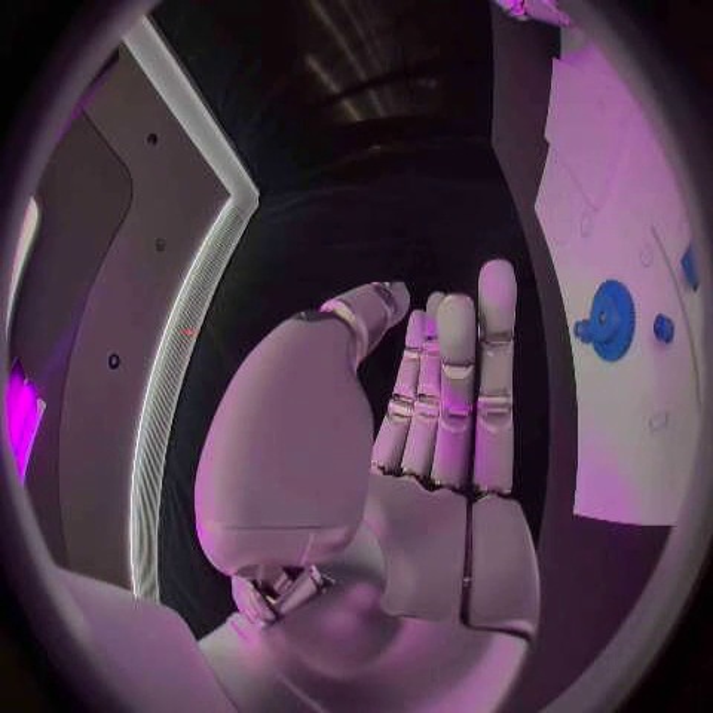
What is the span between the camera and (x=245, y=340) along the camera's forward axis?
3.317 feet

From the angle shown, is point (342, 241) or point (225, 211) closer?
point (342, 241)

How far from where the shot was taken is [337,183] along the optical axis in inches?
41.07

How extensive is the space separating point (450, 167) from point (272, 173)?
137.6 centimetres

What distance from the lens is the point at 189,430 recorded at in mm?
1023

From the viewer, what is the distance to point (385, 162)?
93.1 centimetres

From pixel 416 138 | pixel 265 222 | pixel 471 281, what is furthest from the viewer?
pixel 265 222

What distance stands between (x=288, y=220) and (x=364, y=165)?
0.547m

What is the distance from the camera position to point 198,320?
1311 millimetres

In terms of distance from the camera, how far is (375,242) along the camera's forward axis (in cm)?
81.8

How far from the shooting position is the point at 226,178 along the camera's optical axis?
51.21 inches

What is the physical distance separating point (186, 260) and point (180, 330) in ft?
1.537

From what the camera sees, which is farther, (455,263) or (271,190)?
(271,190)

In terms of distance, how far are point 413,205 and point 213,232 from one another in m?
1.617

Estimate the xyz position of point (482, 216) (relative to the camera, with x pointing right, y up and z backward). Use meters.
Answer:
(0.491, 0.456, -0.648)

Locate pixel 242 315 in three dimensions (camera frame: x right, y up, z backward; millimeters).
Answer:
(-698, 203, -1084)

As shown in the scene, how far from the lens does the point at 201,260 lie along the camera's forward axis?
127.8 cm

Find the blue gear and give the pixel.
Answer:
[609, 315]
